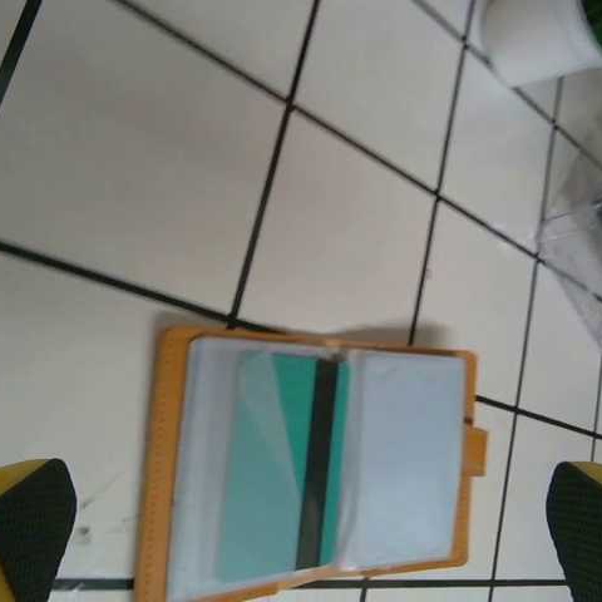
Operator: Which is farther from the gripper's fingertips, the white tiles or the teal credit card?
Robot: white tiles
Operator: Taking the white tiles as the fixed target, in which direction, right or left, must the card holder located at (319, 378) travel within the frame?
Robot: left
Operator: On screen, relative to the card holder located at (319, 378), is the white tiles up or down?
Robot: up
